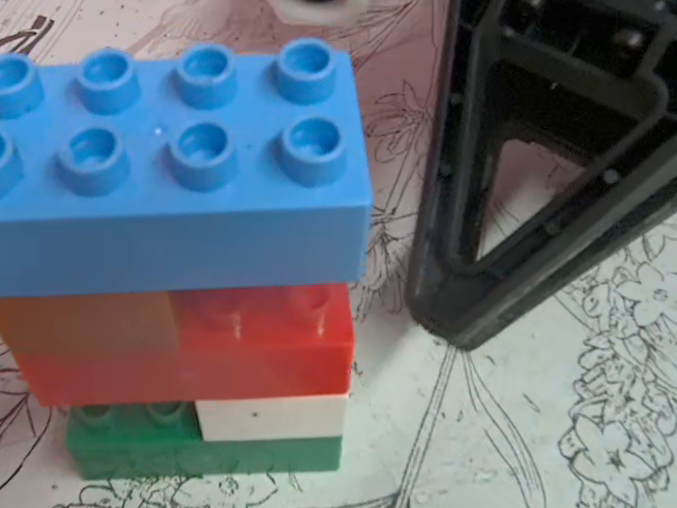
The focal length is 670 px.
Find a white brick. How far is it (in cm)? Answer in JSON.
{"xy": [270, 415], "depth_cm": 14.1}
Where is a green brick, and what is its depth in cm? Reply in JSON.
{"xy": [167, 453], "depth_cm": 15.4}
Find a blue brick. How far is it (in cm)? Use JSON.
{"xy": [155, 177], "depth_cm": 9.6}
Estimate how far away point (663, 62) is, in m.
0.136
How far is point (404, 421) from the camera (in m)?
0.173
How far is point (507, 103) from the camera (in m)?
0.168
